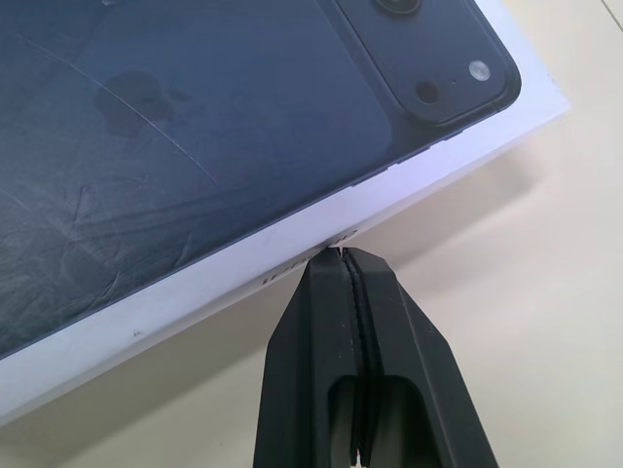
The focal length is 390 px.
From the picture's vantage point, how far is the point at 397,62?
4.04 inches

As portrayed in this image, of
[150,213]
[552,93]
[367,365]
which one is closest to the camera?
[367,365]

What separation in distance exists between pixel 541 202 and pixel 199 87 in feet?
0.41

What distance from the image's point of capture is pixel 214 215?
3.33 inches

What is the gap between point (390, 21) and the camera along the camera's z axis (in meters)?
0.11

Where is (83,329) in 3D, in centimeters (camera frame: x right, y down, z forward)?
(-4.3, 1.9, 7.4)

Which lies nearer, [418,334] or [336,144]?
[418,334]

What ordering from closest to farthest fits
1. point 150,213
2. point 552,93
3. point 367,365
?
point 367,365 < point 150,213 < point 552,93

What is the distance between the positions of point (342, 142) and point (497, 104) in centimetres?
4.7

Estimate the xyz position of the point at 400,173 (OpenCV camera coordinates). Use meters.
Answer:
(0.023, -0.015, 0.094)

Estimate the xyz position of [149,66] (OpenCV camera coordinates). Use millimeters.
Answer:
(-36, -39, 89)

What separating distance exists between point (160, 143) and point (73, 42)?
31mm

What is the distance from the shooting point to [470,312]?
0.12 metres

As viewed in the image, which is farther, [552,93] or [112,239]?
[552,93]

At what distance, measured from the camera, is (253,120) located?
9.1cm

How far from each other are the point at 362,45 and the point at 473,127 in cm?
3.7

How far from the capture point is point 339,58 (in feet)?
0.33

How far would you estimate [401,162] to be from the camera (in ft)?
0.31

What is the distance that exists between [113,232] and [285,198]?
0.124 ft

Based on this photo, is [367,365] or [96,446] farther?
[96,446]

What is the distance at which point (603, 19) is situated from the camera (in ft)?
0.59

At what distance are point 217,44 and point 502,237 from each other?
0.11 m

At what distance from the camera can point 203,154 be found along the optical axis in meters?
0.09
